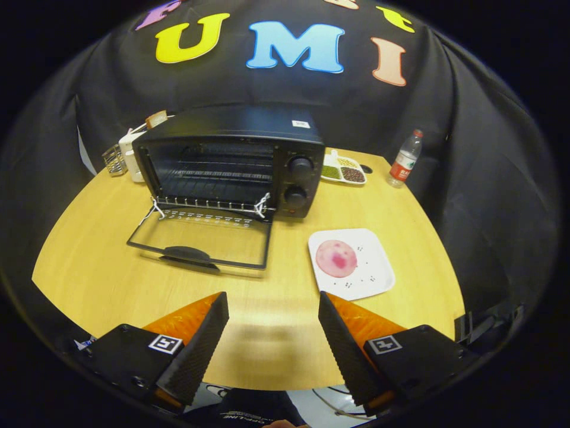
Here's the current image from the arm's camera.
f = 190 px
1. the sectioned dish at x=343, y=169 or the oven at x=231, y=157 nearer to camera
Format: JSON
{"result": "oven"}
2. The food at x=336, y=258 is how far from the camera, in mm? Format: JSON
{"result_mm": 325}
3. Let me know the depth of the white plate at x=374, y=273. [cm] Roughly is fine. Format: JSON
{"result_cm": 30}
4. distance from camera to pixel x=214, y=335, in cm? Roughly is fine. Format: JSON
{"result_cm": 9}
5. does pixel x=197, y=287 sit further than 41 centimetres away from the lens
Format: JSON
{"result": false}
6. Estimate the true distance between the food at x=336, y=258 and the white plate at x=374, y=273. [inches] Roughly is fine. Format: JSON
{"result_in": 3}
